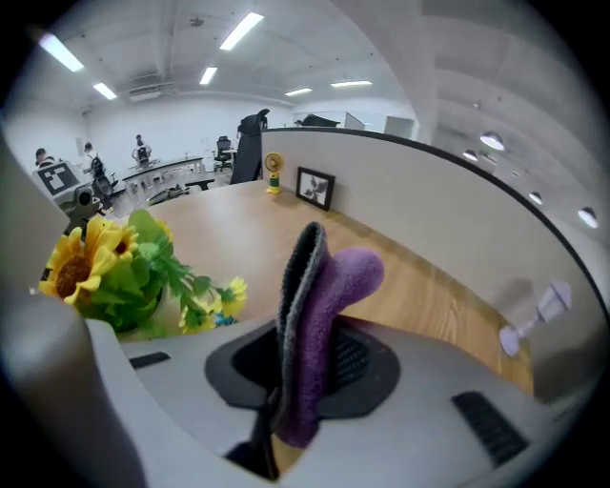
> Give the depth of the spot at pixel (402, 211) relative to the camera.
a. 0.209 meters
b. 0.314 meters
b
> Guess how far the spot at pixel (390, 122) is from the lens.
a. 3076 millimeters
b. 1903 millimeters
a
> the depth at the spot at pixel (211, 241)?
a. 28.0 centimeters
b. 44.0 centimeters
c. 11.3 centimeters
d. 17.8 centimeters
a
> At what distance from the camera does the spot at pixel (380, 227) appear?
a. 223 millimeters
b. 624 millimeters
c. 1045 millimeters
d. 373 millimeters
d
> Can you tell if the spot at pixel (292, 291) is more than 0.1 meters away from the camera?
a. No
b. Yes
a
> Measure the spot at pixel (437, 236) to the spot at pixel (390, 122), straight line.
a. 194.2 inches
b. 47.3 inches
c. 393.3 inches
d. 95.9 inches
a
